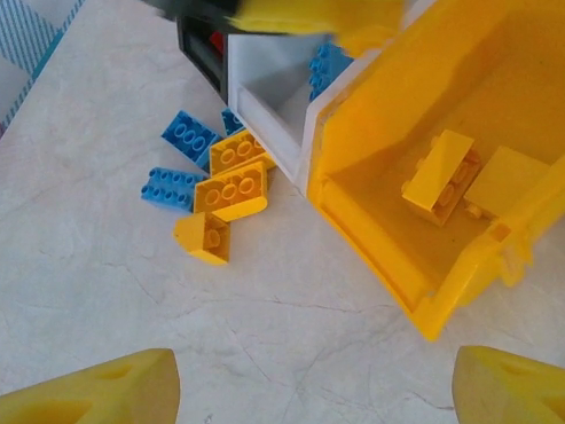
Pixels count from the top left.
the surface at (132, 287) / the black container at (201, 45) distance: 221 millimeters
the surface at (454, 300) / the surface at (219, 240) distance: 191 millimeters
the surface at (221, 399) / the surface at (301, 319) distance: 77 millimeters
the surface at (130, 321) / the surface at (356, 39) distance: 289 millimeters
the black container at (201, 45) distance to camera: 406 millimeters
